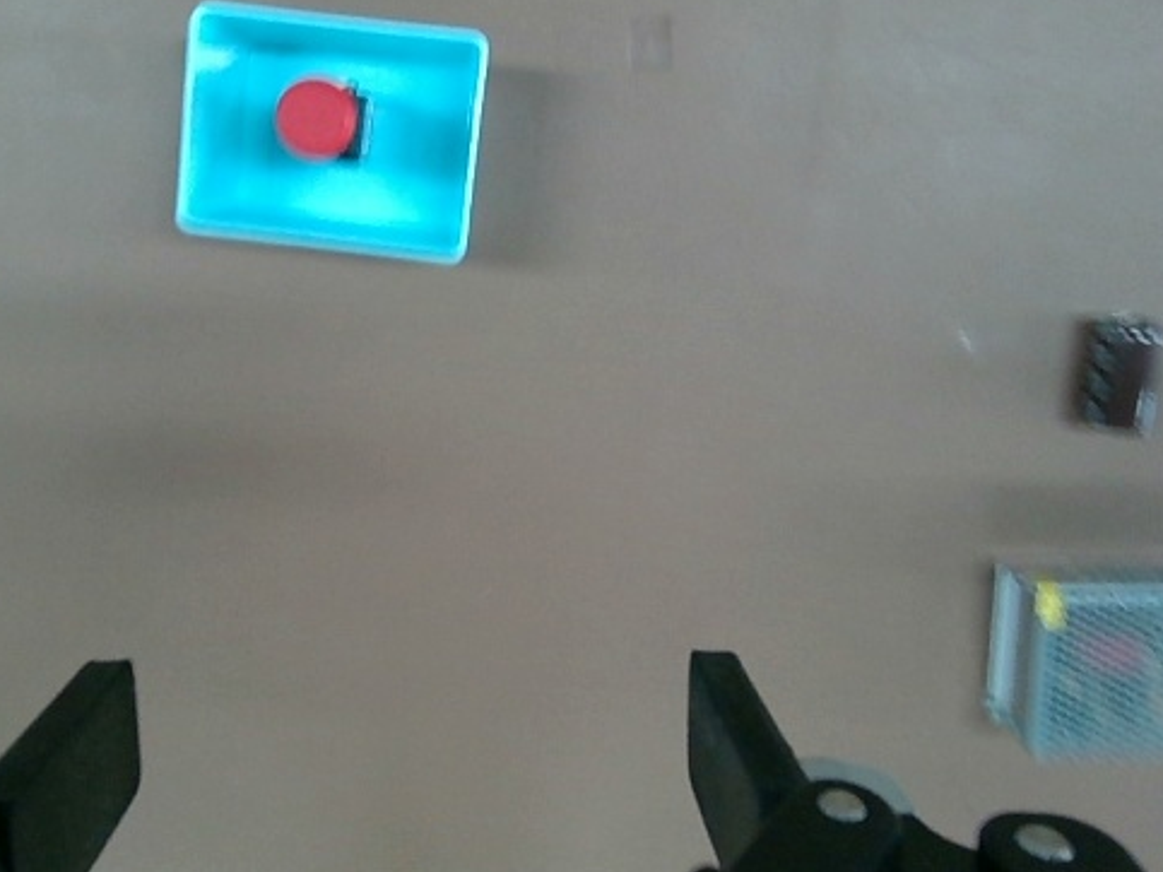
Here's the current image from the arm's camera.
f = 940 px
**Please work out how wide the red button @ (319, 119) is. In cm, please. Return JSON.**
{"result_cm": 3.8}

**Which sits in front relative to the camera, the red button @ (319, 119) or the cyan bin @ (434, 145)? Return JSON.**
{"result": "red button"}

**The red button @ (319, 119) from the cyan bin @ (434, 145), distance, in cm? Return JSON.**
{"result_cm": 9.5}

